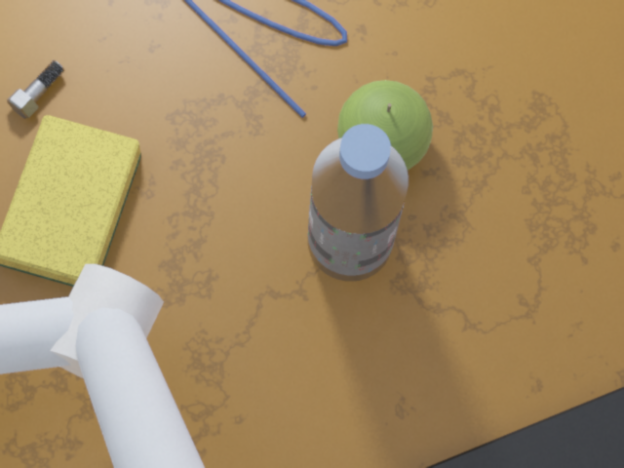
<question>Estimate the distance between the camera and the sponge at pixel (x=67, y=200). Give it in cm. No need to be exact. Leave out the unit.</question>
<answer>102</answer>
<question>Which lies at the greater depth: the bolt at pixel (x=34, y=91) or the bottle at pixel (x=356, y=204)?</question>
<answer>bolt</answer>
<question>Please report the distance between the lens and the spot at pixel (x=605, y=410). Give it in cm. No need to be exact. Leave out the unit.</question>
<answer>99</answer>
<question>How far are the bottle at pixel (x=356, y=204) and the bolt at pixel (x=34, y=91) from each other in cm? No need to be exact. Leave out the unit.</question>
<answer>28</answer>
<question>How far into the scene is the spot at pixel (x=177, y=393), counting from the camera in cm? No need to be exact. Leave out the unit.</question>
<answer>100</answer>
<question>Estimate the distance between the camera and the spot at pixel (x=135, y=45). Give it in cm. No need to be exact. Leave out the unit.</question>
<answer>108</answer>
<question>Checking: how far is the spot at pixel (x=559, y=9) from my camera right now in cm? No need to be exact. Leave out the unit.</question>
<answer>110</answer>
